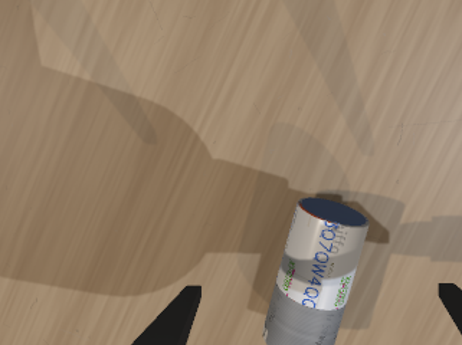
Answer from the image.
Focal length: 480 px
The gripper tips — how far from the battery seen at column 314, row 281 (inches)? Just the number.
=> 0.4
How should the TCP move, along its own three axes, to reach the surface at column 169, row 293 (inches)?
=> left: 2.2, down: 0.8 and forward: 1.5
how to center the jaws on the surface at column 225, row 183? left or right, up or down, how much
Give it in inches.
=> left: 1.3 and up: 0.9
